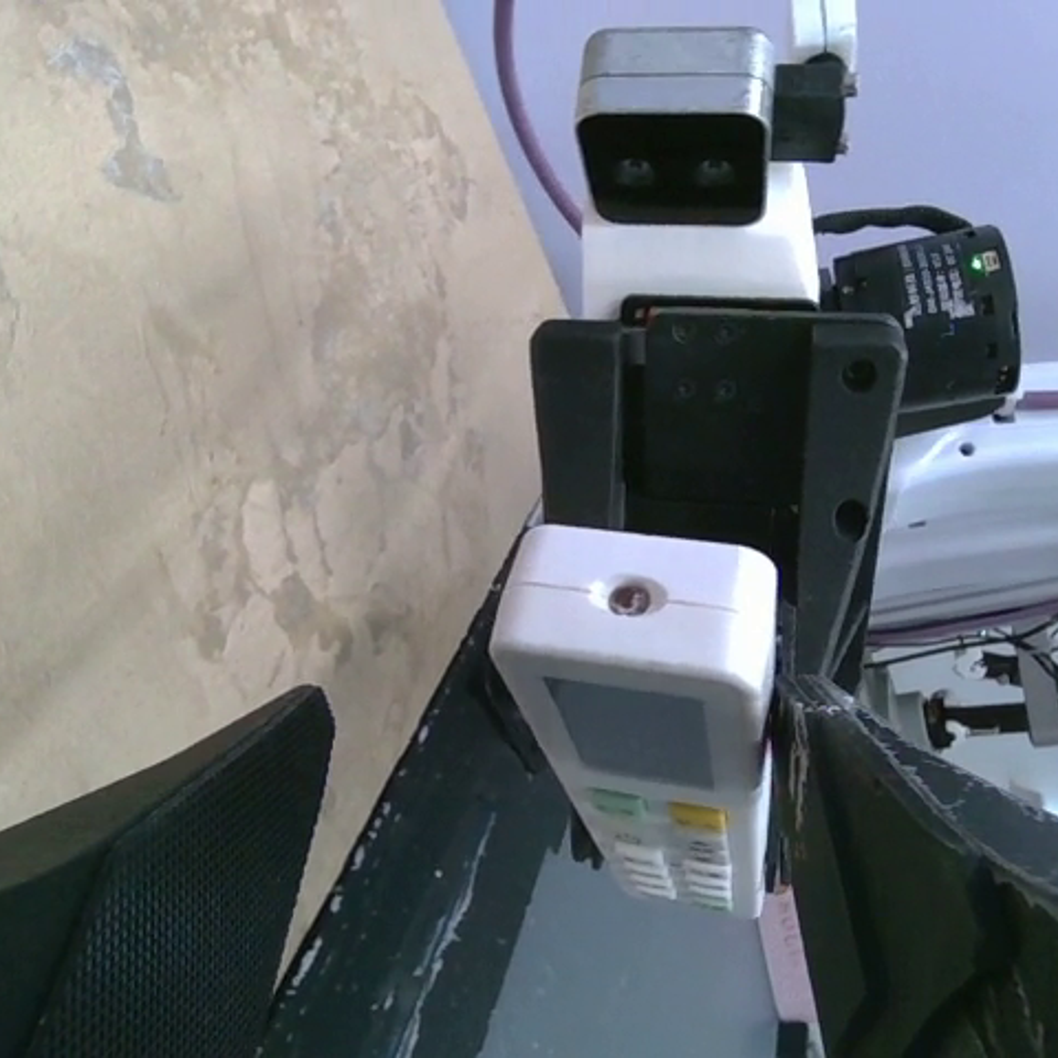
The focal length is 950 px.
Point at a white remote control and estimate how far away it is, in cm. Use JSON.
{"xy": [633, 649], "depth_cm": 12.0}
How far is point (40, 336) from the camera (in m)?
0.287
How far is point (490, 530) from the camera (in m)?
0.529
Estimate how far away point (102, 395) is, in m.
0.304
